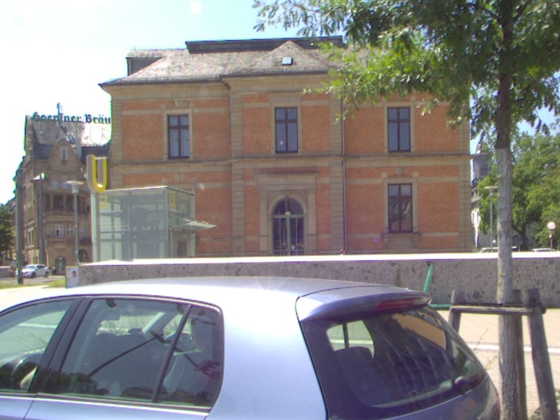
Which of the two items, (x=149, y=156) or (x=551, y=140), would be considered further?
(x=149, y=156)

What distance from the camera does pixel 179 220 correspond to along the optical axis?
2560 centimetres

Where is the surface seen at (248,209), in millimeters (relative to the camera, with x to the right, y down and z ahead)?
(-1718, -13, 32891)

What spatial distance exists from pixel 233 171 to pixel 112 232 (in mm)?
9486

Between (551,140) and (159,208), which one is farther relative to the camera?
(159,208)

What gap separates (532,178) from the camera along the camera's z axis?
254 ft

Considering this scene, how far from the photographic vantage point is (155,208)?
24.8 m

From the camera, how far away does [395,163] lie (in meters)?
32.9

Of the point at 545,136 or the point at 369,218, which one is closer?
the point at 545,136

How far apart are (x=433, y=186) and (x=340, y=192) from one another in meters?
5.15

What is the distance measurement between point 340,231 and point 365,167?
3.81m

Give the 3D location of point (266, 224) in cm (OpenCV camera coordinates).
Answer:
(-71, 78, 3265)

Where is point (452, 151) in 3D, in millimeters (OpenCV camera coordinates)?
(9455, -3065, 32590)

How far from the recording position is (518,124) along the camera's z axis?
475 cm

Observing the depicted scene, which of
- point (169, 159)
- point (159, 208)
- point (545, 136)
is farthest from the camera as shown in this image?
point (169, 159)

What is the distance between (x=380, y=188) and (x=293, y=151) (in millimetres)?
8226

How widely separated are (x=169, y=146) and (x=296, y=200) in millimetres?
7923

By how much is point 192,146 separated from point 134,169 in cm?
352

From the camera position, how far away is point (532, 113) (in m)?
4.99

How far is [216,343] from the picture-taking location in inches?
129

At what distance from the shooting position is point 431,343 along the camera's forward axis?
2871mm

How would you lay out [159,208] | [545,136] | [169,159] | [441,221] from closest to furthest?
[545,136] → [159,208] → [441,221] → [169,159]

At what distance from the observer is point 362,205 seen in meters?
32.9
